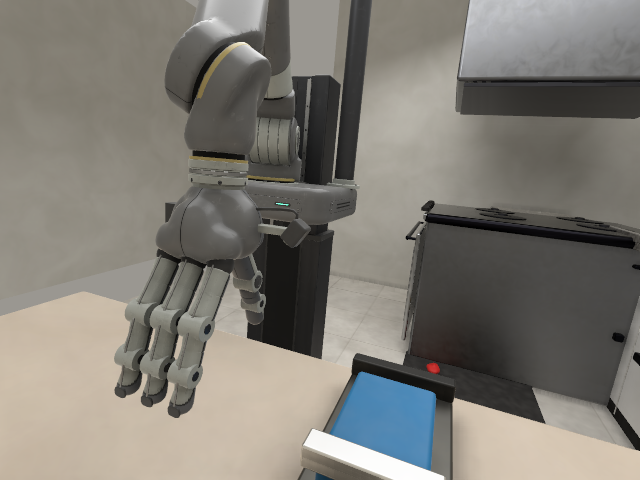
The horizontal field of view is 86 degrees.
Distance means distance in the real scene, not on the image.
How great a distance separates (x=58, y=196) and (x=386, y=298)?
2844 mm

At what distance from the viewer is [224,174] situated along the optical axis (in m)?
0.331

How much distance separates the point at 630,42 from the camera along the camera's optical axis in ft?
5.025

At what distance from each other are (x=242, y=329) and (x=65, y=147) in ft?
6.648

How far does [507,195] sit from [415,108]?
1118mm

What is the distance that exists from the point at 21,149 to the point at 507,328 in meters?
3.401

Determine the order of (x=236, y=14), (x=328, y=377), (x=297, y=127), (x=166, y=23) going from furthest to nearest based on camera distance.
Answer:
(x=166, y=23)
(x=297, y=127)
(x=328, y=377)
(x=236, y=14)

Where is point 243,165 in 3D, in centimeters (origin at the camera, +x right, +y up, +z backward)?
(-7.7, 7.5, -34.4)

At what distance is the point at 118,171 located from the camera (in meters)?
3.131

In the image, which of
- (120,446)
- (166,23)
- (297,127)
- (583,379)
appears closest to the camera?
(120,446)

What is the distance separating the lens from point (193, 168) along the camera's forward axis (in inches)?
13.20

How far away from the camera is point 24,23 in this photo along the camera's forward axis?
2315 mm

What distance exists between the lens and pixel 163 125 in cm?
352.7

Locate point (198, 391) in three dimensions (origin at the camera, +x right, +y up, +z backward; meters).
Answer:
(-0.194, -0.242, -0.542)

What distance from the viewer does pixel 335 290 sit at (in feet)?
10.503

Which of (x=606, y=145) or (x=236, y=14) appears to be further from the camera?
(x=606, y=145)

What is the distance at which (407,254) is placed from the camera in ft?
10.938

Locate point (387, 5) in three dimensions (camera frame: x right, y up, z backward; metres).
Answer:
(0.604, 2.097, -3.041)

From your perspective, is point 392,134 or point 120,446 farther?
point 392,134

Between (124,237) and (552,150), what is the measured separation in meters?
3.894

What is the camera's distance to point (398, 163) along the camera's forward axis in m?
3.226

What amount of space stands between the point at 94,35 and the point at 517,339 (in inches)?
148.32

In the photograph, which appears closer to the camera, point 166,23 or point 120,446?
point 120,446
